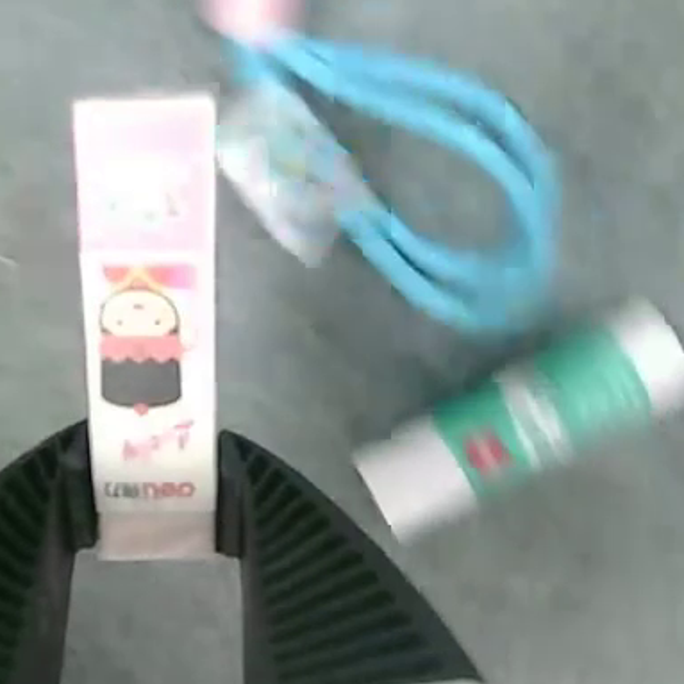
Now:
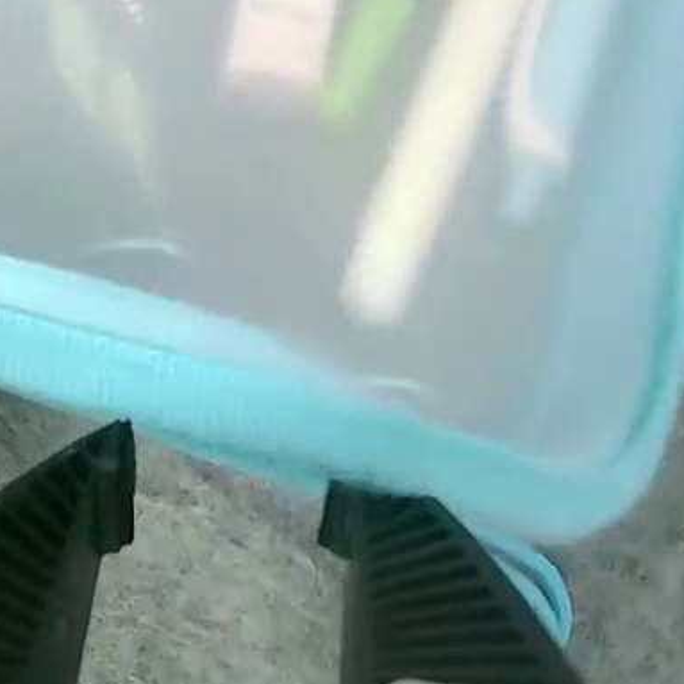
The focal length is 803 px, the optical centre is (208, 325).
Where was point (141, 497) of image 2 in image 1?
out of view
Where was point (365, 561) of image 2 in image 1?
on the gripper
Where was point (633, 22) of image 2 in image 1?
out of view
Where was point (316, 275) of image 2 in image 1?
out of view
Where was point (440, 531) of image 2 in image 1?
on the gripper
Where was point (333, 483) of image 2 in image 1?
on the gripper
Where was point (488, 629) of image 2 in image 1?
on the gripper
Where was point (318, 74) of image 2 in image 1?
out of view
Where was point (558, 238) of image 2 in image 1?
out of view
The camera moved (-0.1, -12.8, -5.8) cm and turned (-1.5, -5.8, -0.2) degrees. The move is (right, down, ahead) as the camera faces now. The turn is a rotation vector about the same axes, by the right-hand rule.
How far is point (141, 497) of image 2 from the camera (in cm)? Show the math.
In image 1: out of view, so can't triangulate
Depth by eye ≈ 22.8 cm
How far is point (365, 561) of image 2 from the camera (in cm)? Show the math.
In image 1: it moves with the camera, so can't triangulate
Depth by eye ≈ 9.8 cm
